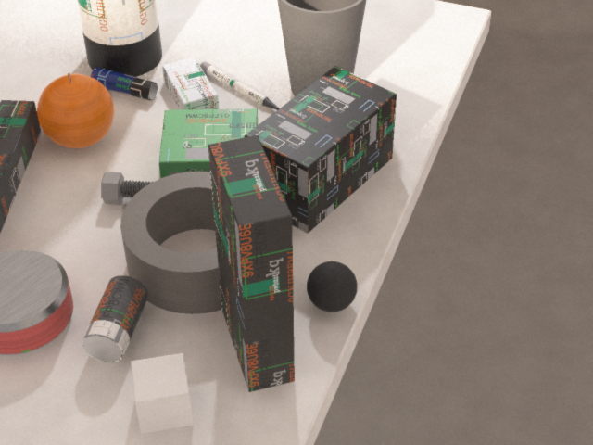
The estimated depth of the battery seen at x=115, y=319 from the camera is 31.8 inches.
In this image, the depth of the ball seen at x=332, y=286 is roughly 32.6 inches.
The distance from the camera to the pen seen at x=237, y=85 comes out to 41.5 inches.
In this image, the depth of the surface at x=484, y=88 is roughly 96.3 inches.
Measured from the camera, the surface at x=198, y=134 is 38.0 inches away.
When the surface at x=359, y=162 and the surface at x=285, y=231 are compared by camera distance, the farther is the surface at x=359, y=162.
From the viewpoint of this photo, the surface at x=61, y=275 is 33.0 inches away.
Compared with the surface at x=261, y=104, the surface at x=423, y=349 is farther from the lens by 33.9 inches.
